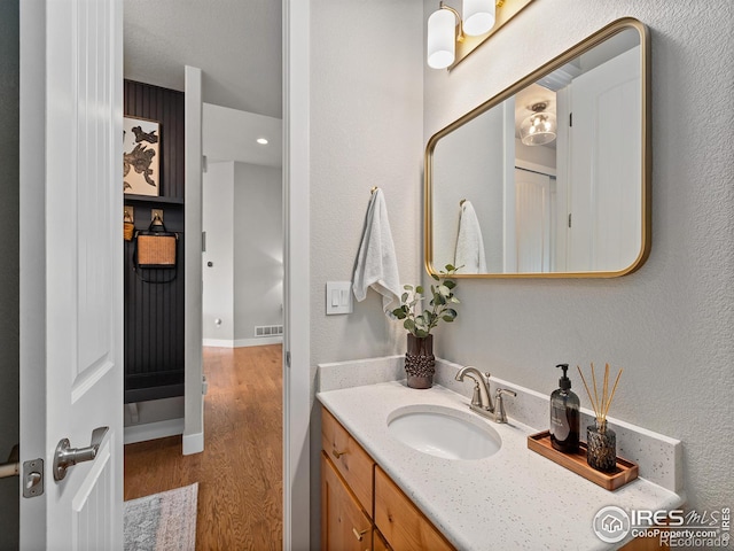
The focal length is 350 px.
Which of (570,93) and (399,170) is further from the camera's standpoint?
(399,170)

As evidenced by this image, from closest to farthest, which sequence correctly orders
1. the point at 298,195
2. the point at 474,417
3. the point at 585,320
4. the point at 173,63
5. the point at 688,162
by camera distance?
the point at 688,162
the point at 585,320
the point at 474,417
the point at 298,195
the point at 173,63

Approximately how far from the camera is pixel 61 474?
1.91ft

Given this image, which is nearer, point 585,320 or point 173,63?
point 585,320

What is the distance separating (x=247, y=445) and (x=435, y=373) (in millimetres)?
1724

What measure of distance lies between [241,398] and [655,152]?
347 centimetres

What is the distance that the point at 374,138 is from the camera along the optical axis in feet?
4.71

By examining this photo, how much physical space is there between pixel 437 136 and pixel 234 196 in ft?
15.9

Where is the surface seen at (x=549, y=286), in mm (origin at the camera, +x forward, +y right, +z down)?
(998, 521, 31)

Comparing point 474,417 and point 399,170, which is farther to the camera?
point 399,170

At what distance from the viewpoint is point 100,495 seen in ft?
2.72

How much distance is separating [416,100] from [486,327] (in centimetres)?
101

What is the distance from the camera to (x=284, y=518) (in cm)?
136

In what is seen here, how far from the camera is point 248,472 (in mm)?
2137

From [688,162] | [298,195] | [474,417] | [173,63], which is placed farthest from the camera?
[173,63]

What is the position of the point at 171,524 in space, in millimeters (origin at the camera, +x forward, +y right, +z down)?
(1693, -946, 1201)

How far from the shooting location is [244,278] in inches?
224

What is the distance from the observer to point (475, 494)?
0.71 meters

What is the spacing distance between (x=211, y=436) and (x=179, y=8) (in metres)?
2.73

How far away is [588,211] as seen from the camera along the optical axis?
35.7 inches

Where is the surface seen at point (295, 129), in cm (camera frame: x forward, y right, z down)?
(130, -27, -54)

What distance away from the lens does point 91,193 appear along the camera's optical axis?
2.50ft

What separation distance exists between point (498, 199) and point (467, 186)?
5.9 inches
